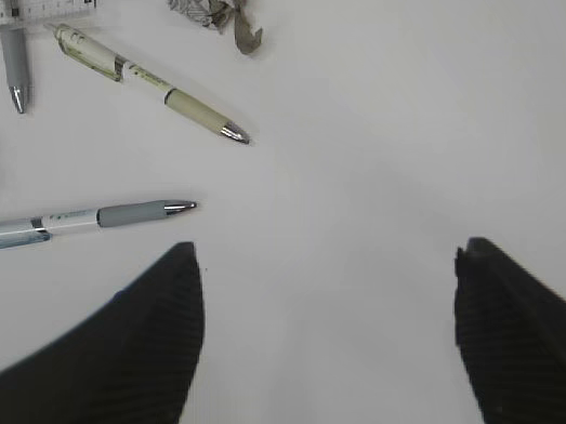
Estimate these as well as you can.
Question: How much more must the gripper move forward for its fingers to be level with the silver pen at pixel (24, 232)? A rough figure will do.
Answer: about 17 centimeters

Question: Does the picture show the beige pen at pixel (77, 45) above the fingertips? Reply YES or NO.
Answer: YES

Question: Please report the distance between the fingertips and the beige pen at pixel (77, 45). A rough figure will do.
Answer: about 27 centimeters

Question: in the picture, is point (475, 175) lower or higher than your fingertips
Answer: higher

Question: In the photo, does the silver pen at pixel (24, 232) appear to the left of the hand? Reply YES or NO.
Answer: YES

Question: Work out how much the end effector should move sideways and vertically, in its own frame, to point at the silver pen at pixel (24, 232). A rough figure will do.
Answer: 17 centimeters to the left and 10 centimeters down

